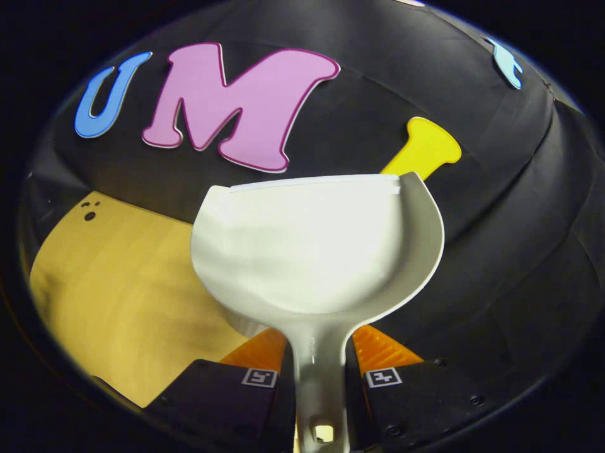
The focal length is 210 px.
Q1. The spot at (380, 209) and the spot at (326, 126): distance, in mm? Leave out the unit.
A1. 158

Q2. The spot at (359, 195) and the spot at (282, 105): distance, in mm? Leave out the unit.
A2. 169

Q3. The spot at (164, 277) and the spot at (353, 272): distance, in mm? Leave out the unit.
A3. 218

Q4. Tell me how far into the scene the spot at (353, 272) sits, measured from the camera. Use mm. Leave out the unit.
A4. 154

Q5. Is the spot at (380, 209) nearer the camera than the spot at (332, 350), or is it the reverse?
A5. spot at (332, 350)

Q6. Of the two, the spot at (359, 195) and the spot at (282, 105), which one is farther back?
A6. spot at (282, 105)

